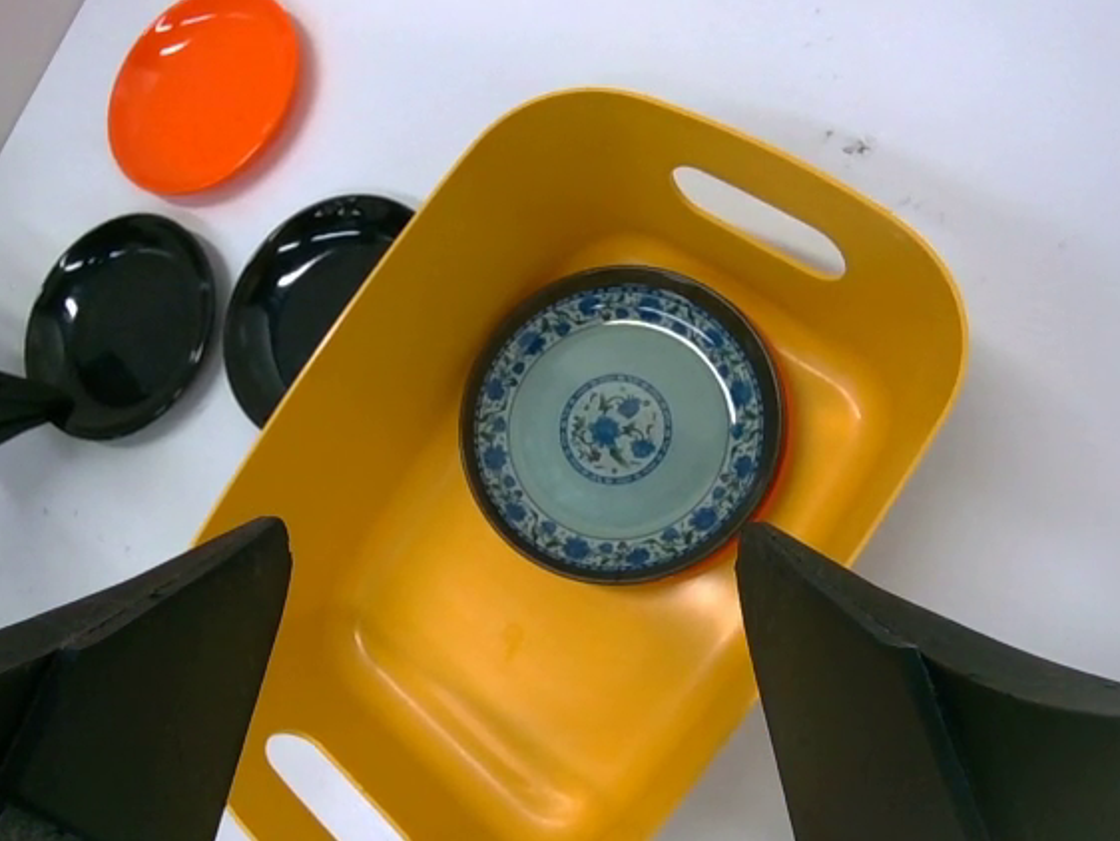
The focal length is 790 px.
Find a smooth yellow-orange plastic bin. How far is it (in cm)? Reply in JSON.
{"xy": [525, 712], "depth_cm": 37.8}
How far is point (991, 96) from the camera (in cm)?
36.9
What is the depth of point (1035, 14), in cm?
37.0
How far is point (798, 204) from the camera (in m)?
0.286
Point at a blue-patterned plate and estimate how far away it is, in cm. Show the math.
Position in the image: (622, 423)
Edge pixels: (524, 551), (720, 299)
Apparent span = √((720 − 524)² + (551 − 299)²) = 319 px
Actual span ≈ 14.8 cm
Distance from the camera = focal length × actual span / apparent span = 790 × 14.8 / 319 = 36.7 cm
